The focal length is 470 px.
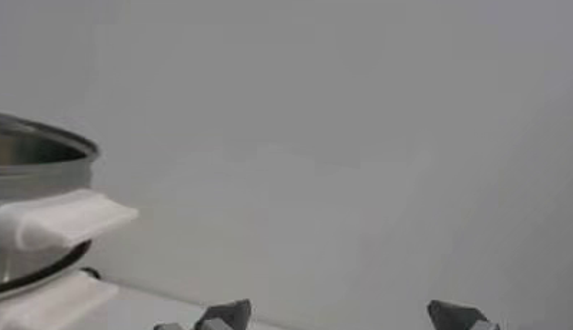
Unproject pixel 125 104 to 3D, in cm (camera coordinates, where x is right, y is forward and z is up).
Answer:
(-20.5, 62.6, 7.7)

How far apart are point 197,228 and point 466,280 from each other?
350 millimetres

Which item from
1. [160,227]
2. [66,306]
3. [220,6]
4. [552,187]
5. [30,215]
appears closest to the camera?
[30,215]

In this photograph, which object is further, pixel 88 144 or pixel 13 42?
pixel 13 42

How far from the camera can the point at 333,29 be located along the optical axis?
0.564 metres

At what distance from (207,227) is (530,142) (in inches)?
16.20

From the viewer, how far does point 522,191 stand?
1.756ft

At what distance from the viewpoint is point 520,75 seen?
525mm

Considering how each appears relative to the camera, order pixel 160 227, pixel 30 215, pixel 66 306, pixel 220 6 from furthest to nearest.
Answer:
pixel 160 227 > pixel 220 6 > pixel 66 306 > pixel 30 215

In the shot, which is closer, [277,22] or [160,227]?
[277,22]

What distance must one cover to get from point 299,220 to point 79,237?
0.353m

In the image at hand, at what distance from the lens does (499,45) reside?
0.527 m

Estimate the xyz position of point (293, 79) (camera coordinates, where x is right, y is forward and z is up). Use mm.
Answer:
(10, 579, 103)

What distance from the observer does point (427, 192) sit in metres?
0.558

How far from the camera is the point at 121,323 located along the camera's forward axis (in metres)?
0.553

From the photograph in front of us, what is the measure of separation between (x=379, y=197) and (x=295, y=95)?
0.531 feet

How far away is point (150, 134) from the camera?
0.624 m

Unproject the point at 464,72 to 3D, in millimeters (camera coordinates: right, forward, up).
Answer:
(206, 538, 107)

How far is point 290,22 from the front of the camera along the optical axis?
57.4 centimetres

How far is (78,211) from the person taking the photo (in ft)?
0.967

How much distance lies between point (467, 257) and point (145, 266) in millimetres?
422

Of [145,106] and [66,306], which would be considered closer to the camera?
[66,306]

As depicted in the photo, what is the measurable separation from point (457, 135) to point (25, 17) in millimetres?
566
